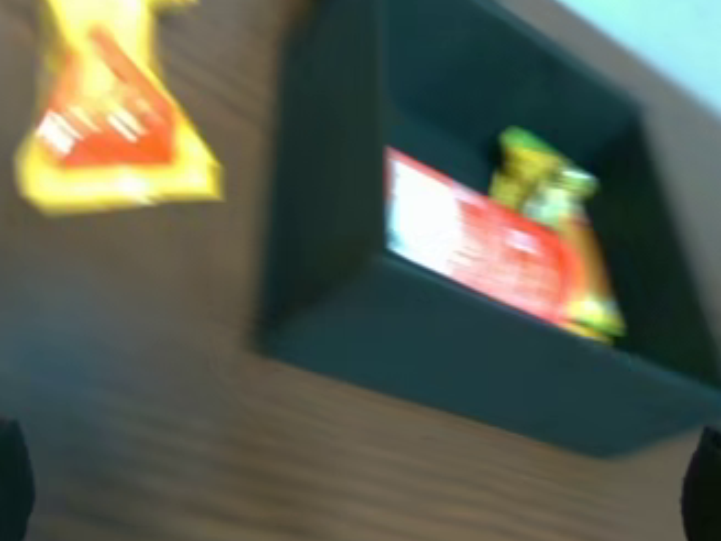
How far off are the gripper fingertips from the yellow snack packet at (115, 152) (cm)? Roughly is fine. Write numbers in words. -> Nineteen centimetres
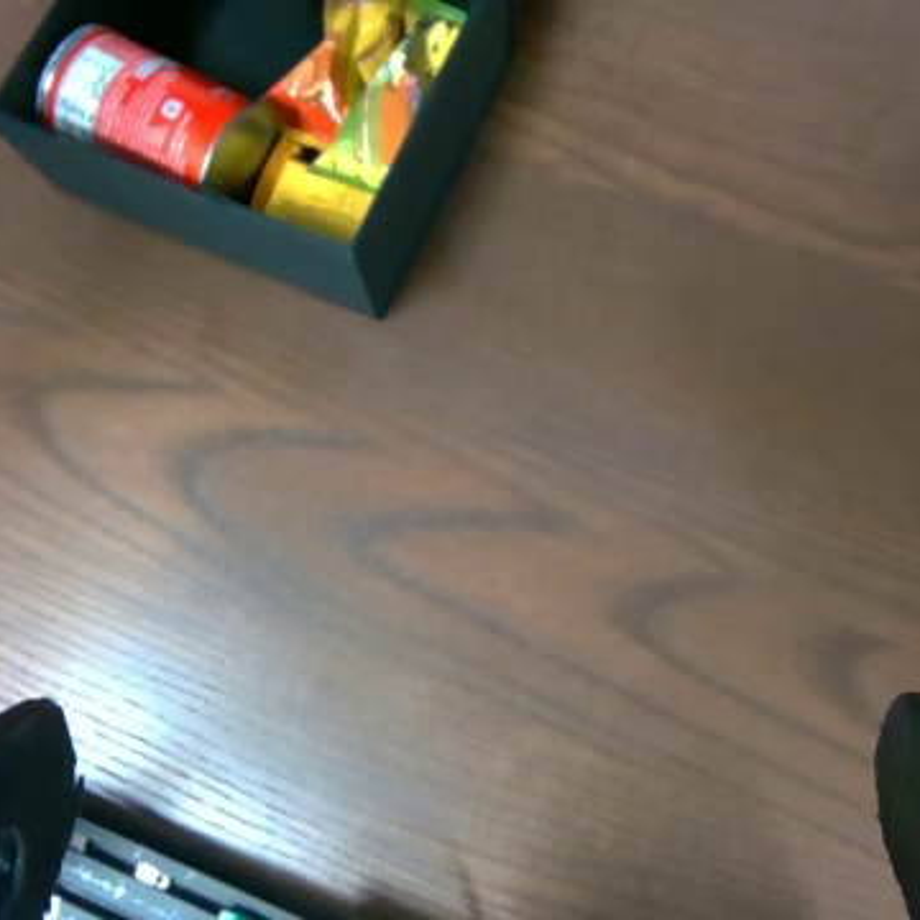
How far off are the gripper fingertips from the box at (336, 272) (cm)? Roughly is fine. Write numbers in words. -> Thirty-three centimetres
